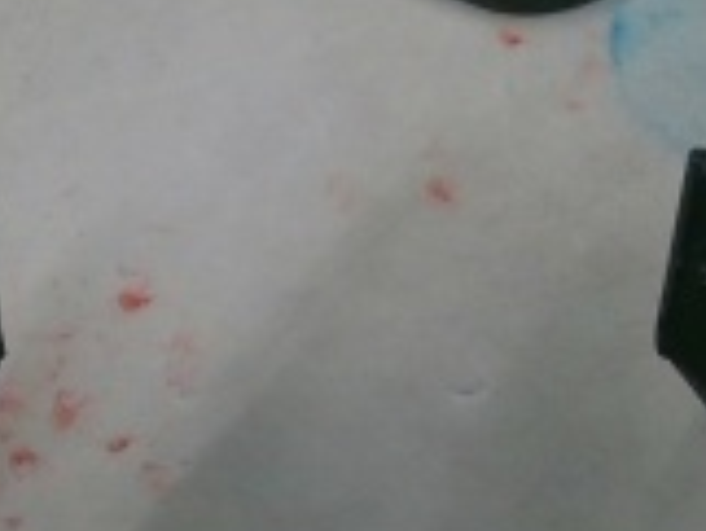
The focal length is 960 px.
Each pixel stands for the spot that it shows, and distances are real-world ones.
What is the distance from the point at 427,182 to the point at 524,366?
0.031m

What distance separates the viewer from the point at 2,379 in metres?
0.130

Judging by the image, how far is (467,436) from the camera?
0.390ft

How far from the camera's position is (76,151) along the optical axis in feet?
0.483

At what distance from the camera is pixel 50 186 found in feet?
0.474

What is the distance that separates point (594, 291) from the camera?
12.6 cm

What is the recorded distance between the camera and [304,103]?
146 millimetres

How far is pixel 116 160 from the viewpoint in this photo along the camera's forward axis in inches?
5.72

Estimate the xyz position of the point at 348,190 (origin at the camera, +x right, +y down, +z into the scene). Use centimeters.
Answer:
(-0.1, -1.1, 13.8)

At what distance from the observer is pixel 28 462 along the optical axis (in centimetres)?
12.3

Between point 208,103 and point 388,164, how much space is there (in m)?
0.031

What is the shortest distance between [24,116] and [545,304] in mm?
88

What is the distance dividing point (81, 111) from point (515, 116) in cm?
6.8

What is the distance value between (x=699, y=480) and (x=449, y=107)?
0.204ft

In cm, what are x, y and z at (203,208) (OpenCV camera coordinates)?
(-2.2, -0.8, 13.9)

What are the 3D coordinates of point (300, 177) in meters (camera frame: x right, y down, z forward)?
(-0.008, -0.013, 0.140)

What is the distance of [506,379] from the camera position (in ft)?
0.399

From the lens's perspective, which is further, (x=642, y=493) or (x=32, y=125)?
(x=32, y=125)

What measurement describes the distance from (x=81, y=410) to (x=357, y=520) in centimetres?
4.0

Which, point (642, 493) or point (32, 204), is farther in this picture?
point (32, 204)
